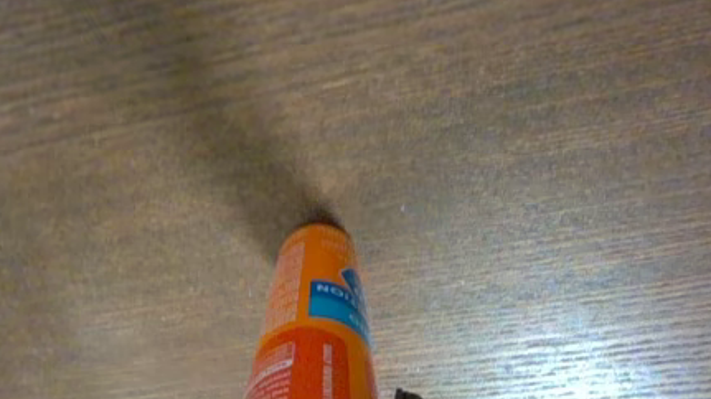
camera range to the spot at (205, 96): 0.174 m
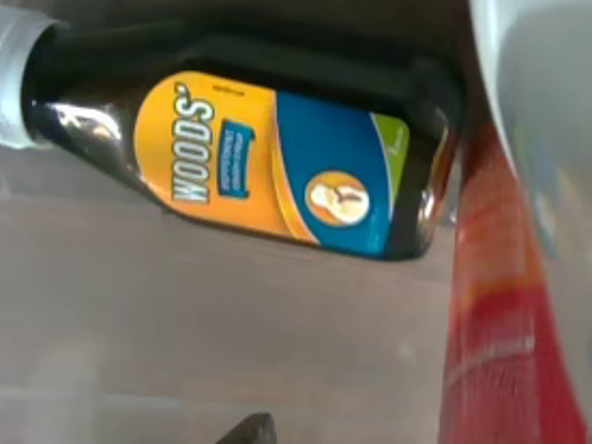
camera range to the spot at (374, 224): 0.153 m
